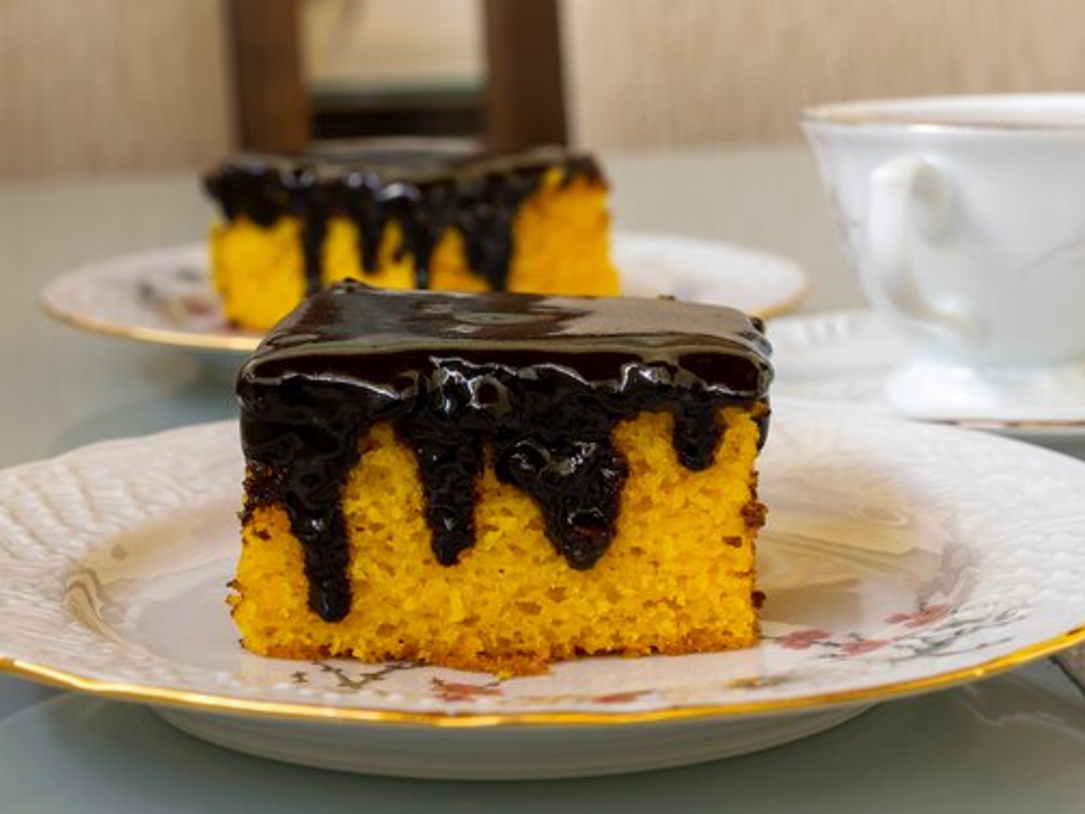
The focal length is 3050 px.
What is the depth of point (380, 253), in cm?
78.3
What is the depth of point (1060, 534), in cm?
52.7
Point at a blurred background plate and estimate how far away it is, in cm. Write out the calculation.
Pixel: (197, 311)
Edge pixels: (42, 299), (805, 273)
Size in pixels = √((805 - 42)² + (299 - 273)²) = 763 px
Actual size ≈ 19.9 cm
Distance from the camera = focal length · actual size / size in pixels = 3050 · 19.9 / 763 = 79.5 cm
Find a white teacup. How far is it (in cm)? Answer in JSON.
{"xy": [1006, 232], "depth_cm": 66.2}
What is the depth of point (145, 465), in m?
0.59
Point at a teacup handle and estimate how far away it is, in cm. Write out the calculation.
Pixel: (894, 245)
Edge pixels: (894, 158), (930, 333)
Size in pixels = √((930 - 894)² + (333 - 158)²) = 179 px
Actual size ≈ 3.9 cm
Distance from the camera = focal length · actual size / size in pixels = 3050 · 3.9 / 179 = 66.5 cm
